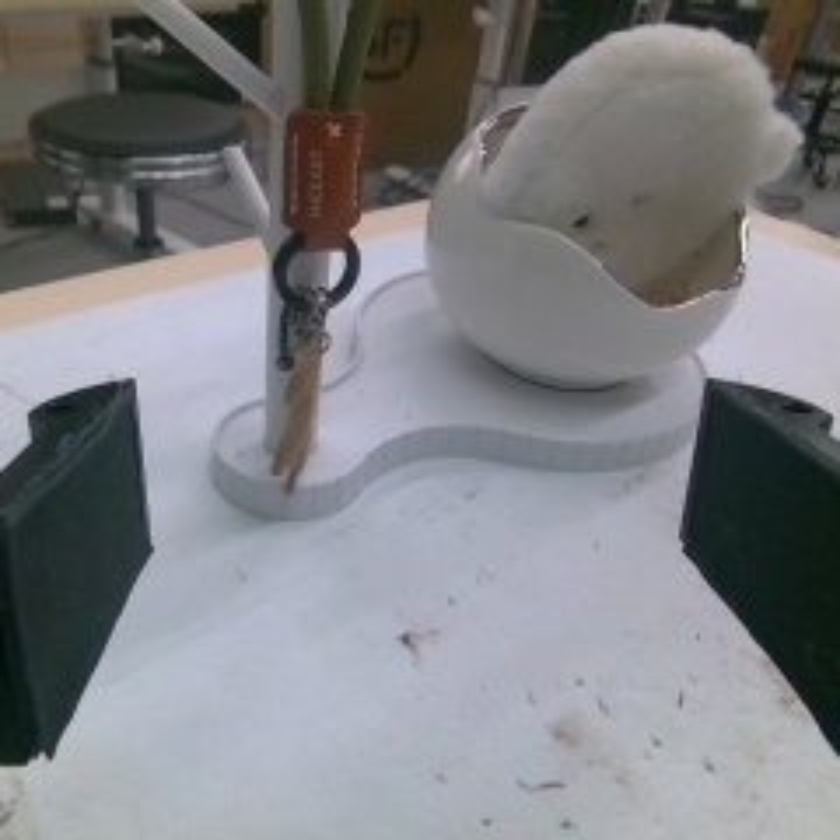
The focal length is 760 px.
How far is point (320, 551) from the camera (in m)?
0.258
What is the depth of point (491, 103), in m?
2.188
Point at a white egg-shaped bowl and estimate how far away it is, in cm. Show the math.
Position in the image: (533, 302)
Opposite edges: (431, 196), (710, 334)
Apparent size = √((710 - 431)² + (334 - 196)²) = 311 px
Physical size ≈ 12.5 cm
Depth = focal length · physical size / apparent size = 760 · 12.5 / 311 = 30.5 cm
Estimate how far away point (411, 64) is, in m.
2.247
